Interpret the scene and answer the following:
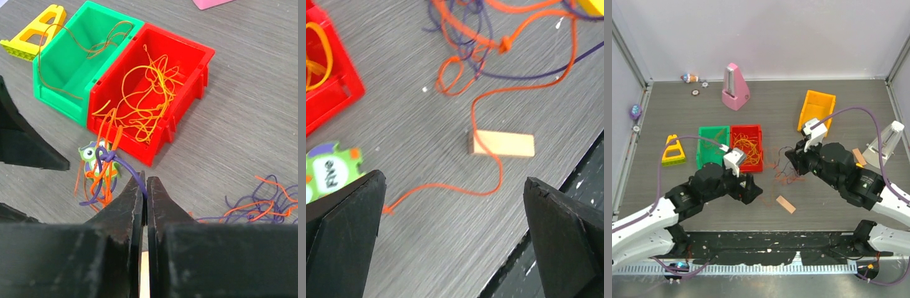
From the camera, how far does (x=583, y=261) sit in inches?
3.06

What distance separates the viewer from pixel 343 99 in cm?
22.2

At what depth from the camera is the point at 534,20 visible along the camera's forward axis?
363mm

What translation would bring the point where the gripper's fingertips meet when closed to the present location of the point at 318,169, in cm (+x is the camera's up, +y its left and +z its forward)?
(0.2, 11.0, 7.0)

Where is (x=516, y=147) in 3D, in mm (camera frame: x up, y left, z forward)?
(2, -68, 295)

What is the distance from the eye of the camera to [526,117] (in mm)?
326

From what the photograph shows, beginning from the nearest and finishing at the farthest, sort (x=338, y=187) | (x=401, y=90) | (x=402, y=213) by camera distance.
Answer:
(x=338, y=187) < (x=402, y=213) < (x=401, y=90)

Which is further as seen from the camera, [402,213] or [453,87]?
[453,87]

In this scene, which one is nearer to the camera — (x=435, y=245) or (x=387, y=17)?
(x=435, y=245)

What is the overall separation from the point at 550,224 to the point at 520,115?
233mm

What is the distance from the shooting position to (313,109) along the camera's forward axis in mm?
207

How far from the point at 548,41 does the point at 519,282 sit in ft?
1.005

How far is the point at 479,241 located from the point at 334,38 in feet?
0.732

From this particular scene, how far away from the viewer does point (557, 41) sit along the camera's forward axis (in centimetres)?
37.1

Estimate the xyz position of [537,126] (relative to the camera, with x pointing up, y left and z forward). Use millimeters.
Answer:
(28, -102, 329)

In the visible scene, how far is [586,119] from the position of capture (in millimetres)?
361

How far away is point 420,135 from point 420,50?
95 millimetres

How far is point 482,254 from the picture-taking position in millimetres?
273

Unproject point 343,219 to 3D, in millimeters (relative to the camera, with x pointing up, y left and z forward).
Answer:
(-25, 40, 95)

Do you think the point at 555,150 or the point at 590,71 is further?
the point at 590,71

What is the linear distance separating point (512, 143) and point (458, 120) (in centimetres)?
6.4

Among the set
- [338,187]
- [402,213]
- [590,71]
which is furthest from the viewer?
[590,71]

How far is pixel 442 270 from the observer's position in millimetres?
255

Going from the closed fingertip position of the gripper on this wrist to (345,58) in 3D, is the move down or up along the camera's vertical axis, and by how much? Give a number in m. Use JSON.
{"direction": "up", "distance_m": 0.088}

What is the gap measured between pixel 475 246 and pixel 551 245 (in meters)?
0.179

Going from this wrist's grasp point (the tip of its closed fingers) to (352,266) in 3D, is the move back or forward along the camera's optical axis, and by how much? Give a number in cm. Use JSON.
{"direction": "back", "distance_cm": 4.5}

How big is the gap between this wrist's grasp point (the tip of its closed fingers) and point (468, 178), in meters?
0.136
